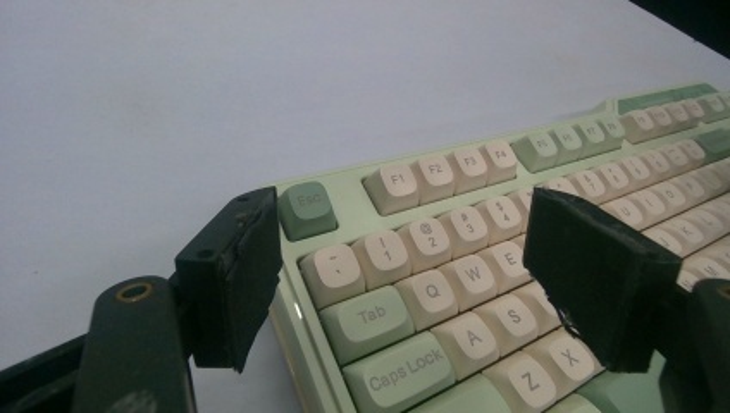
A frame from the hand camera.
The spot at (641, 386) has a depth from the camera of 10 cm.
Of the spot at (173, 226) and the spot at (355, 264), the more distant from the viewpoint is the spot at (173, 226).
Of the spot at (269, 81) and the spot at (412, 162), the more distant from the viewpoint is the spot at (269, 81).
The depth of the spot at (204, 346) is 7 cm.
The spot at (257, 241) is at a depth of 8 cm.
